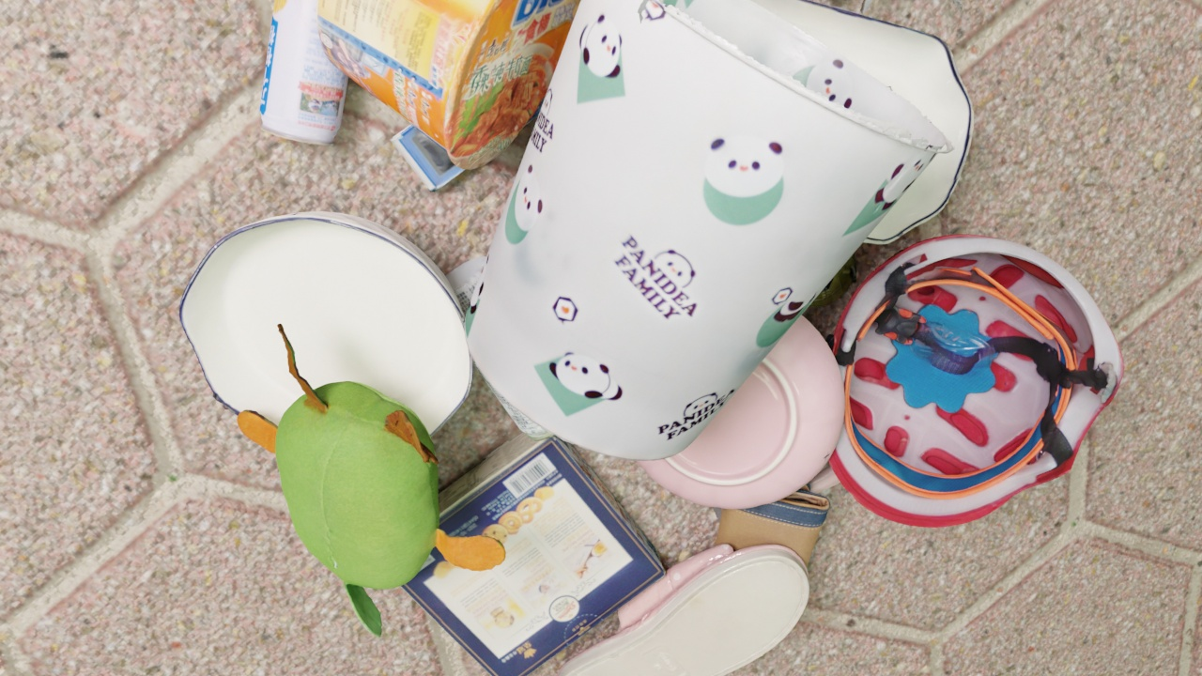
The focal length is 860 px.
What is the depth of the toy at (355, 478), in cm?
61.0
